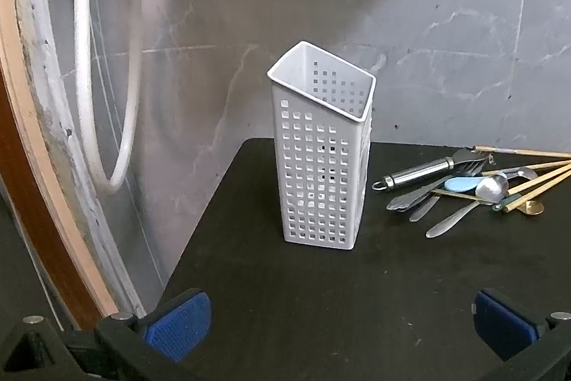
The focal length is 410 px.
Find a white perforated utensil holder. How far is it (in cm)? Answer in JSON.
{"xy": [321, 151], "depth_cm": 33.5}
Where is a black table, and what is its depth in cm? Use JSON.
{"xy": [392, 298], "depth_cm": 34.6}
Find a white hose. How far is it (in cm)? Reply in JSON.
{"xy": [86, 58], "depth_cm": 35.4}
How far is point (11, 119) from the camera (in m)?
0.428
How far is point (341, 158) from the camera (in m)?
0.335
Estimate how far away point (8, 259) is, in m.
0.711
